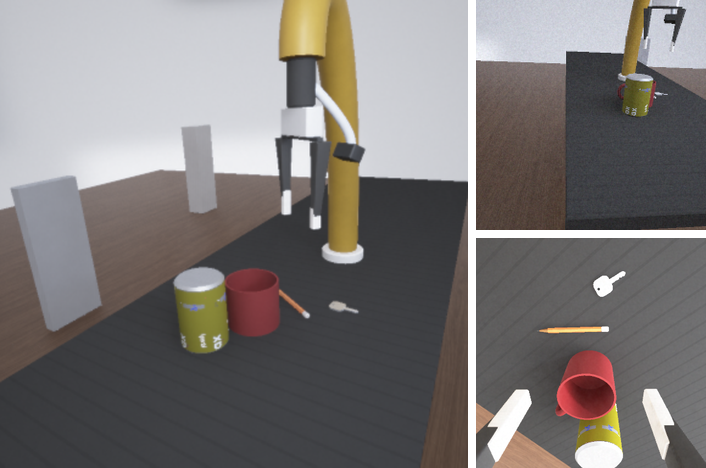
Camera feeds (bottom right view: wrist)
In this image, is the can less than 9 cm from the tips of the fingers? no
